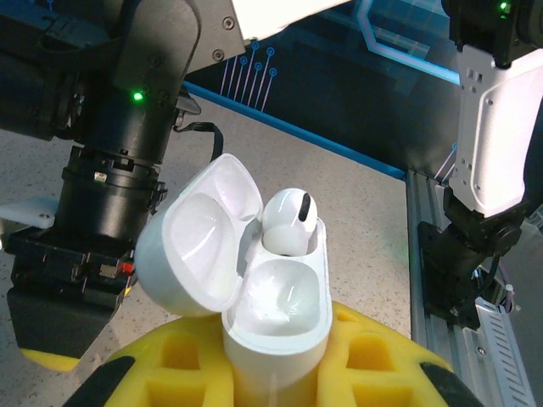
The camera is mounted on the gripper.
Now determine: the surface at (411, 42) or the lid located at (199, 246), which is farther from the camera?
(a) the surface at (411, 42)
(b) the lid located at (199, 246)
a
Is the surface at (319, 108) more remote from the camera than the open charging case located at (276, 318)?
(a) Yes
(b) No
a
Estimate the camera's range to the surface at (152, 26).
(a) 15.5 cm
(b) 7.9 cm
a
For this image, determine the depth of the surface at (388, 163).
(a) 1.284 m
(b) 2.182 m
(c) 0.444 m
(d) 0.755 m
d
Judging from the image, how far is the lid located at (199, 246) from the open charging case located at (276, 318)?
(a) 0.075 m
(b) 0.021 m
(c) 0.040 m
b
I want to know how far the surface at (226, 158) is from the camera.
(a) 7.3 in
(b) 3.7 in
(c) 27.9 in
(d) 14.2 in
b
